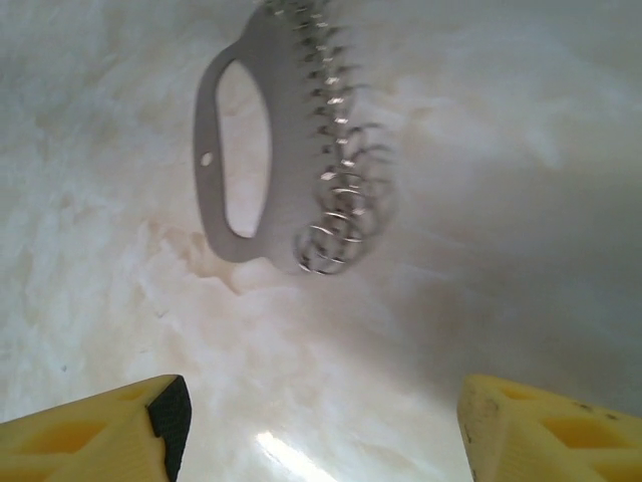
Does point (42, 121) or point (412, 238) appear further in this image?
point (42, 121)

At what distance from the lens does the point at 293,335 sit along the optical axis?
0.537 feet

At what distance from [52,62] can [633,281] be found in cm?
40.6

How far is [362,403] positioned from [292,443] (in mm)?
34

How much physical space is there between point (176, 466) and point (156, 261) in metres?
0.141

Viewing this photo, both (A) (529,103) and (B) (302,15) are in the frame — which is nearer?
(A) (529,103)

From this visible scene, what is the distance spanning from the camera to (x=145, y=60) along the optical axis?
0.840ft

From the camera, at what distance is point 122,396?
0.080 metres

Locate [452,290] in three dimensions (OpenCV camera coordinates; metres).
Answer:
(0.046, 0.016, 0.138)

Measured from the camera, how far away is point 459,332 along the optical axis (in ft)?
0.440

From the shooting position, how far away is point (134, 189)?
0.234 m

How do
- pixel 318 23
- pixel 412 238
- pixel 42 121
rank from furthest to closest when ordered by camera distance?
pixel 42 121, pixel 318 23, pixel 412 238

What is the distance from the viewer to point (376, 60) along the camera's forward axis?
17.2 cm

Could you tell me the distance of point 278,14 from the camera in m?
0.207

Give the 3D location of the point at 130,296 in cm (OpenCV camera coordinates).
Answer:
(-10.5, 2.8, 21.6)

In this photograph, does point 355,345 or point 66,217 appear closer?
point 355,345

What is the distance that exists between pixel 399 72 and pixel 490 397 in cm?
13.5

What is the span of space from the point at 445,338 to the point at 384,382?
0.027m

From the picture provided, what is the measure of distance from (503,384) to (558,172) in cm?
8.1

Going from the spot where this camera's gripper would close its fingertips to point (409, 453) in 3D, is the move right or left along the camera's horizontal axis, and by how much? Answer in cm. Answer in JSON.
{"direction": "right", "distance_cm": 3.0}

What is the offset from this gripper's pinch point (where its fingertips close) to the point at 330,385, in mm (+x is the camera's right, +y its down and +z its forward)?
(3, 18, 58)

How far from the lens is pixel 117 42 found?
0.911 feet

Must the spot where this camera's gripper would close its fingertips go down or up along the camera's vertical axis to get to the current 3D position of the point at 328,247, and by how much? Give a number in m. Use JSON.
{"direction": "up", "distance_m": 0.034}

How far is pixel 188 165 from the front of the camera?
8.51 inches

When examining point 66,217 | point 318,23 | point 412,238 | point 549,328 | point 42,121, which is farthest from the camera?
point 42,121

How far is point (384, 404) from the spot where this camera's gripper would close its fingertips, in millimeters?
57

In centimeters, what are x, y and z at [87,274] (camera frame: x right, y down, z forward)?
(-14.2, 1.8, 23.9)
